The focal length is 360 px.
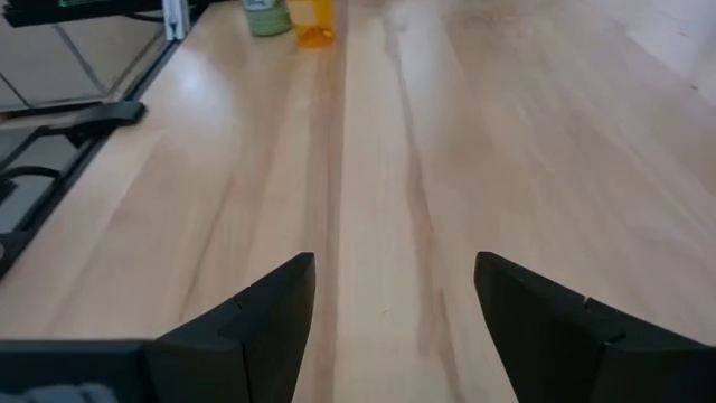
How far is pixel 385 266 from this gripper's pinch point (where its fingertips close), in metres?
0.064

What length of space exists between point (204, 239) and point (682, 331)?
0.716 ft

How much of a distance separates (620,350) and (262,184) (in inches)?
7.74

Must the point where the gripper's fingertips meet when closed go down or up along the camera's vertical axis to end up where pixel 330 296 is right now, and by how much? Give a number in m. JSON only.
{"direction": "down", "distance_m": 0.024}

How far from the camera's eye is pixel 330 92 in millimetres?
284

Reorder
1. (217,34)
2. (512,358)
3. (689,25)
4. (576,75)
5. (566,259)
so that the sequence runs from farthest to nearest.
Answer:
(217,34), (689,25), (576,75), (566,259), (512,358)

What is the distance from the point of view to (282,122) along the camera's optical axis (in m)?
0.263

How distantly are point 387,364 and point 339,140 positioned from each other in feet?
0.482

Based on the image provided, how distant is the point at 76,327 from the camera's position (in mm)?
168

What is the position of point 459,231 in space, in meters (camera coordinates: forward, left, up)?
(0.181, -0.050, -0.014)

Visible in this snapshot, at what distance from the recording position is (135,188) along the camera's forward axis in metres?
0.231

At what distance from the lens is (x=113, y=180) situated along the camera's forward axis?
9.43 inches

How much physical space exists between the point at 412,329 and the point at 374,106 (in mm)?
168

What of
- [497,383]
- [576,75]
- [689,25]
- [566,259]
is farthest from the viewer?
[689,25]

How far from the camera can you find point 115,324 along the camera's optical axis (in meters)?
0.166

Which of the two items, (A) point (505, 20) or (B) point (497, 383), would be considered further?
(A) point (505, 20)

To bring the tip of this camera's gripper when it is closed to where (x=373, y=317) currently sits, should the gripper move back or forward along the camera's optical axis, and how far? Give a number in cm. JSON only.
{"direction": "forward", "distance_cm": 4.6}

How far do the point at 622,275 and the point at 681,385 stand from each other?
133mm

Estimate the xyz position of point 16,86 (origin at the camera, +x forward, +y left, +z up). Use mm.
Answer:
(1858, 1781, 602)

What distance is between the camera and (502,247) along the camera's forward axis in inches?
6.74

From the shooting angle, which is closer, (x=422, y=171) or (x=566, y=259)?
(x=566, y=259)

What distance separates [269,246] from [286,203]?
0.100 feet

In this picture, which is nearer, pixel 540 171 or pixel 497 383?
pixel 497 383

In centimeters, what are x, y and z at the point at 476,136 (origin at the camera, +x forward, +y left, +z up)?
(22.9, -7.4, 4.3)

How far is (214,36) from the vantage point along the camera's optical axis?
392mm

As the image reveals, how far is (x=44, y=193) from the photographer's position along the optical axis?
0.236 m

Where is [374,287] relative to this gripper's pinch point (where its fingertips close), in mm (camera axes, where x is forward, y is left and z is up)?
(56, 4, -20)
